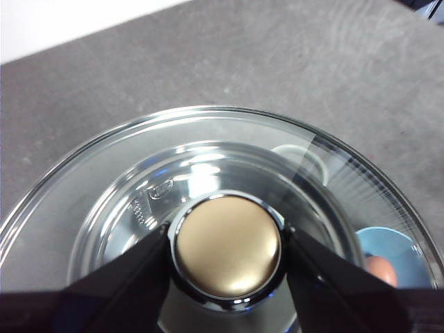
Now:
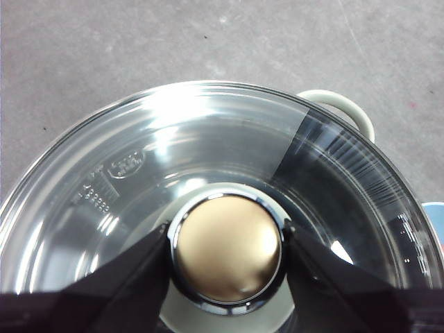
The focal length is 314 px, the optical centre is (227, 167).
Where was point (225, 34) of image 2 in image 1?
[228, 100]
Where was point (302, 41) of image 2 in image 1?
[286, 107]
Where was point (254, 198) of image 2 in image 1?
moved
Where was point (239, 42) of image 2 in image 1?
[239, 107]
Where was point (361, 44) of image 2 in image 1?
[331, 111]
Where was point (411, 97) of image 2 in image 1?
[368, 151]
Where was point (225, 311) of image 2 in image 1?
moved
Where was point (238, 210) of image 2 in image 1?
moved
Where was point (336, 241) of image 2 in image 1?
hidden
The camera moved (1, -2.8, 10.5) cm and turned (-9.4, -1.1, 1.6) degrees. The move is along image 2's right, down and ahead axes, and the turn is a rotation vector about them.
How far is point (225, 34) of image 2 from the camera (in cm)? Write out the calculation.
In image 1: (228, 100)
Lens distortion: small
Without the rotation = (228, 100) rotated by (9.4, 1.1, -1.6) degrees = (232, 44)
Shift in y = 44 - 34 = 10 px
Pixels from centre = 44 - 167 = -123 px
Depth = (focal length * move down - pixels from centre * move ahead) / shift = (314 * (-2.8) - (-123) * 10.5) / 10 = (-879.2 - (-1291.5)) / 10 = 412.3 / 10 = 41.2 cm
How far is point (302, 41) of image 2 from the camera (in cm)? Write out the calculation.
In image 1: (286, 107)
Lens distortion: small
Without the rotation = (286, 107) rotated by (9.4, 1.1, -1.6) degrees = (293, 49)
Shift in x = 293 - 302 = -9 px, too small to triangulate
Depth ≈ 41.8 cm
